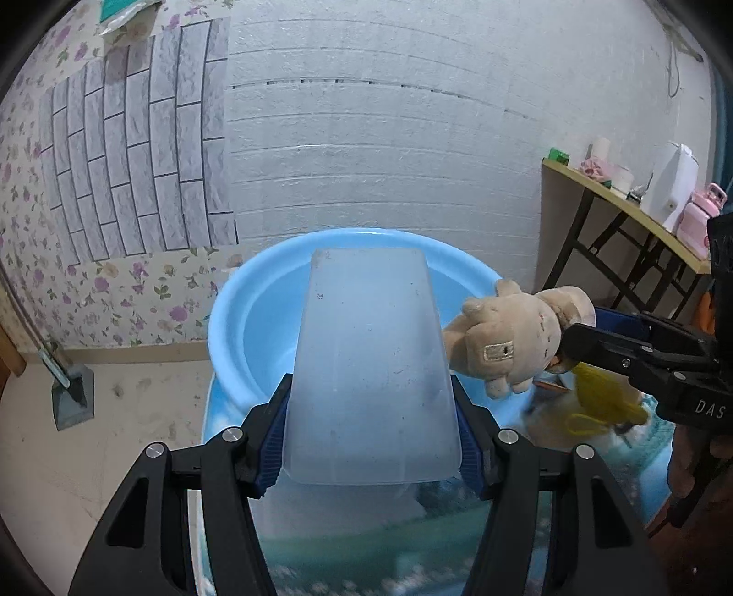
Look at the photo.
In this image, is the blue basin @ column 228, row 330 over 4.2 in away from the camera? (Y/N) Y
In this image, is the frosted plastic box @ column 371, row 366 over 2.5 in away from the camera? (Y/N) Y
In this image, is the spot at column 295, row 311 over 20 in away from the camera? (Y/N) N
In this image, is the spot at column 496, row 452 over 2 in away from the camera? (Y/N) Y
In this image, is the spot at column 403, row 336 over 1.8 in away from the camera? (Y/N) Y
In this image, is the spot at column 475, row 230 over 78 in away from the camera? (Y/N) N
